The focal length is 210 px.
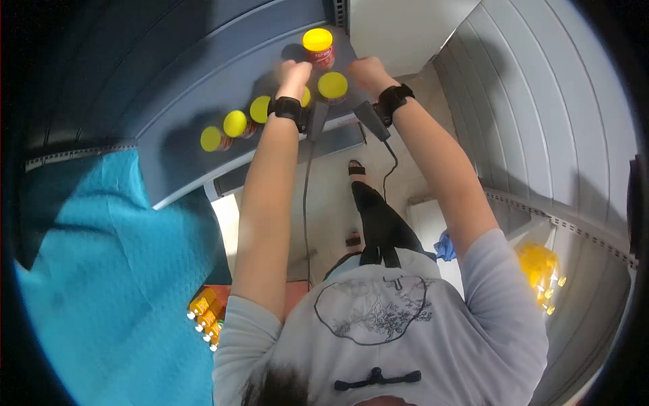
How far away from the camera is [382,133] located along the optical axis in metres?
0.306

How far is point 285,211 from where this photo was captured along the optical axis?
269mm

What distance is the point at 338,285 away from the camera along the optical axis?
10.81 inches

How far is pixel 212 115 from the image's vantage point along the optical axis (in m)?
0.524

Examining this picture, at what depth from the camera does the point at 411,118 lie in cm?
25.9

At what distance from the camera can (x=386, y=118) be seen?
11.43 inches

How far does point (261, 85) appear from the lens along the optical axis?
0.482m

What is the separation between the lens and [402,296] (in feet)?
0.710

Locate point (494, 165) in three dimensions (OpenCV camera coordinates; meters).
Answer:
(0.832, -0.208, 0.774)

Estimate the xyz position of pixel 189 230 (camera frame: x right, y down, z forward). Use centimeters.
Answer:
(-64.0, 10.6, 79.9)

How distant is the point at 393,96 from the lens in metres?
0.266
